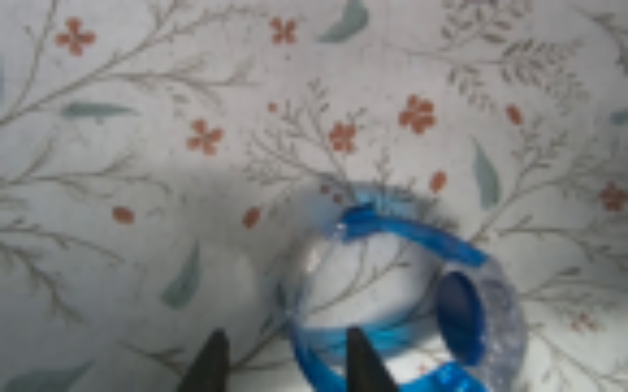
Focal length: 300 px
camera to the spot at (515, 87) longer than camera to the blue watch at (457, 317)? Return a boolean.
True
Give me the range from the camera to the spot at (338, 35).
Approx. 127 mm
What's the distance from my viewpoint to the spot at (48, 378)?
Approx. 101 mm
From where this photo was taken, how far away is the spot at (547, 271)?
Approx. 149 mm
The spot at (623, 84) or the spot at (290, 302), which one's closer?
The spot at (290, 302)
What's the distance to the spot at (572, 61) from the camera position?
Approx. 154 mm
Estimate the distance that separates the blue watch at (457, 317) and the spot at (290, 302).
Approx. 59 mm
